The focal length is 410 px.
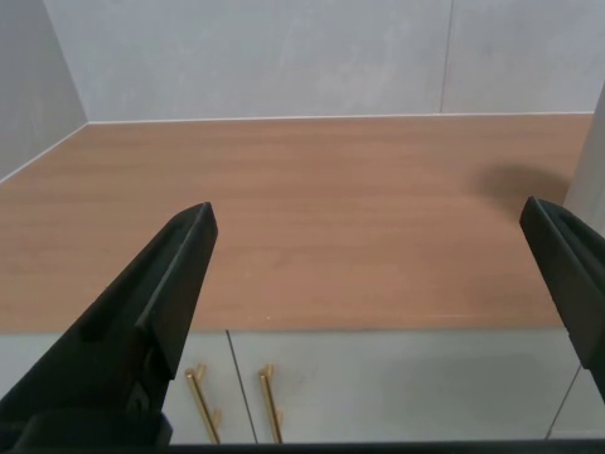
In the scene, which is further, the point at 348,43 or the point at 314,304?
the point at 348,43

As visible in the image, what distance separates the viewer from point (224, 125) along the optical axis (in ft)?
2.762

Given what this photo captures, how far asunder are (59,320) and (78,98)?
60.2 cm

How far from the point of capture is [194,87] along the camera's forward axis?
842 millimetres

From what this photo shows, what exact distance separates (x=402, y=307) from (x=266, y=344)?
0.139 metres

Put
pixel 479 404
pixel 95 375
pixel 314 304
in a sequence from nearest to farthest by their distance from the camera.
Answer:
pixel 95 375
pixel 314 304
pixel 479 404

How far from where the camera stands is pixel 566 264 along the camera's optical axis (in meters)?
0.097

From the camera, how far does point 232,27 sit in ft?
2.530

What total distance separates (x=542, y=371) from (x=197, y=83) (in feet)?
2.527

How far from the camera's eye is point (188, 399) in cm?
47.2

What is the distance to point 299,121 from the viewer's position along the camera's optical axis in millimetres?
841

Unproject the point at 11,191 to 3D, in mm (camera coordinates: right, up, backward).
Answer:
(-428, 53, -639)

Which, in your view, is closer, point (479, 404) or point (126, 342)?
point (126, 342)

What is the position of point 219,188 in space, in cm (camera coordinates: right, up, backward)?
(-11.6, 5.6, -60.0)

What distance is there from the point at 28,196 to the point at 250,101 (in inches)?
16.73

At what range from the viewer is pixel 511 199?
0.520 metres

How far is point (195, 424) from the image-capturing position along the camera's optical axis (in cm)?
50.7

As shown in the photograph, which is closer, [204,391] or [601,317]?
[601,317]

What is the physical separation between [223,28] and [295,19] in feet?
0.443

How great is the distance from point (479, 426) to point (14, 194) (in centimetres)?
71.4

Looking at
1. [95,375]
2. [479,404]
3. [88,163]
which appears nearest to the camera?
[95,375]

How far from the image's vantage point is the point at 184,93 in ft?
2.795

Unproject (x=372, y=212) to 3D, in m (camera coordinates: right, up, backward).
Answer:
(0.090, 0.019, -0.516)
